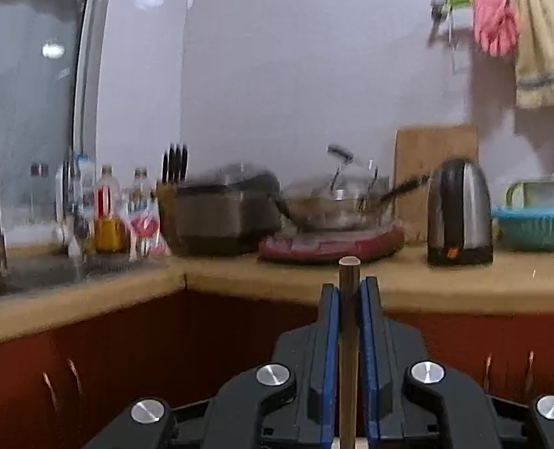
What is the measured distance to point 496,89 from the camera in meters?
1.044

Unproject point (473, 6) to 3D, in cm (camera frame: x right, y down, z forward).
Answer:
(56.0, -64.6, 96.3)

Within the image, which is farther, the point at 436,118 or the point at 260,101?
the point at 260,101

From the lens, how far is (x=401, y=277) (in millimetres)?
767

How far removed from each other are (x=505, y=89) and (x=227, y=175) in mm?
866

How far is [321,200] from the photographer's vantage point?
972 mm

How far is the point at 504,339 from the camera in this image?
59.5cm

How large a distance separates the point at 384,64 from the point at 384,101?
0.422ft

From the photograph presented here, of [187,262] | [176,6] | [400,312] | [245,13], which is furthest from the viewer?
[176,6]

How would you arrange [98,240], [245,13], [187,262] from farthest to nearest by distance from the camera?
[245,13] → [98,240] → [187,262]

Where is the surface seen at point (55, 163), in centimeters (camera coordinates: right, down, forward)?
(-85.2, -20.7, 136.0)

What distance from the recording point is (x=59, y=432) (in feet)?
2.054

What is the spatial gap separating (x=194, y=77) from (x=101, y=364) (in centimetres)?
130.8

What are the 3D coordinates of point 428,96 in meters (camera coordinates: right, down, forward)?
(0.469, -0.403, 1.164)

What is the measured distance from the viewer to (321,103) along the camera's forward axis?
1.364 m

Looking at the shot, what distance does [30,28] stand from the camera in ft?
4.026

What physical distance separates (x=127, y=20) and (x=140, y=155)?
0.564 meters

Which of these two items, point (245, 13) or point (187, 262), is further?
point (245, 13)

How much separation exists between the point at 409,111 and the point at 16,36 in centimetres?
147.5

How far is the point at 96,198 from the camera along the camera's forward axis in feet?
3.939

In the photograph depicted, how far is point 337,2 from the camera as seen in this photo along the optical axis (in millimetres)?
1293

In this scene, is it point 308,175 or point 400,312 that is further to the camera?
point 308,175

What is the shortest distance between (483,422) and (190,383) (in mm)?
1025
